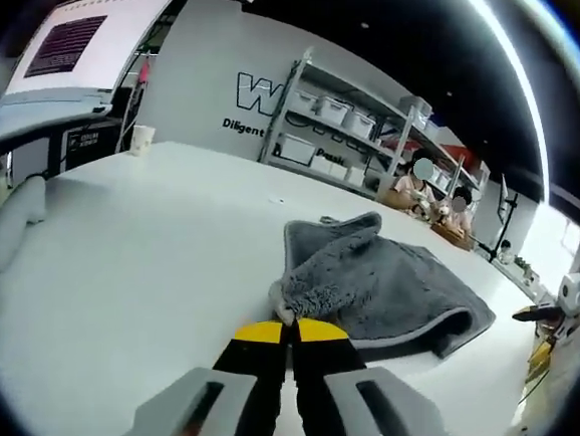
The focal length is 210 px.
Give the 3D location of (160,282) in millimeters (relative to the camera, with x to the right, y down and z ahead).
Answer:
(-111, 54, 150)

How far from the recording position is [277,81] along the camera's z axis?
2304 mm

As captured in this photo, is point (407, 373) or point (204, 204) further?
point (204, 204)

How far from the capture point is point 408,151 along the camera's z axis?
2984mm

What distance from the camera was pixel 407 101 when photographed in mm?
2415

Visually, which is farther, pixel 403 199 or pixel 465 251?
pixel 403 199

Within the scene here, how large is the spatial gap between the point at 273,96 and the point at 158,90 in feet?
4.845

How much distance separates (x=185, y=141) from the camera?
2.292 m

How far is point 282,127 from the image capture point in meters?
2.569

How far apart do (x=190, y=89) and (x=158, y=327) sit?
2764 mm

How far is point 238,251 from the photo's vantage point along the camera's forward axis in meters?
0.244

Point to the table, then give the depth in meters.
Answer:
(132,256), 0.160 meters

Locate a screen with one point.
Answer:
(66,39)

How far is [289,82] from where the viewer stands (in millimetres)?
2267

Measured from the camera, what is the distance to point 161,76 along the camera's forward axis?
1.799 metres

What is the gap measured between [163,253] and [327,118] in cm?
222.4

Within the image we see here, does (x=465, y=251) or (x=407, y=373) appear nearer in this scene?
(x=407, y=373)

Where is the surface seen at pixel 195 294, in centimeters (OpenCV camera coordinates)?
(-8.0, 6.4, 15.7)

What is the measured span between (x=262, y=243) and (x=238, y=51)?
9.139 ft

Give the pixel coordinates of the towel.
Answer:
[363,285]

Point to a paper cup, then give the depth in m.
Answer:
[142, 141], 0.456 m
